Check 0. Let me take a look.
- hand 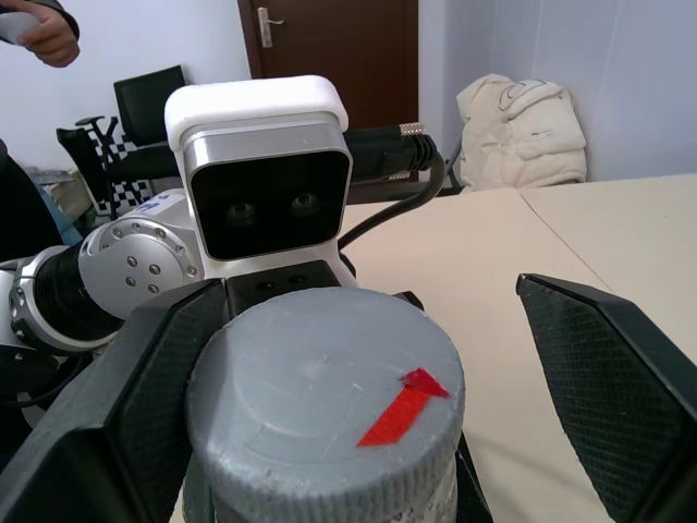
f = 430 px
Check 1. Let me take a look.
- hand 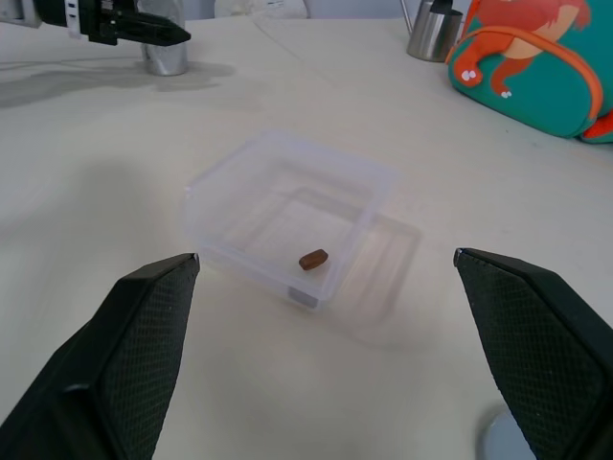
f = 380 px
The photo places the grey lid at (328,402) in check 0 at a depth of 69 millimeters.
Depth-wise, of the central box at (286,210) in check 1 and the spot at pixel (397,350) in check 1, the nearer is the spot at pixel (397,350) in check 1.
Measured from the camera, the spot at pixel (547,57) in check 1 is 418 millimeters away.
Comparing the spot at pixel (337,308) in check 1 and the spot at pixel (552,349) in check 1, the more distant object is the spot at pixel (337,308) in check 1.
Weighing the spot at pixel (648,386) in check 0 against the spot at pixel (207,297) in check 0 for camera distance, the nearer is the spot at pixel (648,386) in check 0.
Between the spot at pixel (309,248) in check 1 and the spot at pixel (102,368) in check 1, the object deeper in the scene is the spot at pixel (309,248) in check 1.
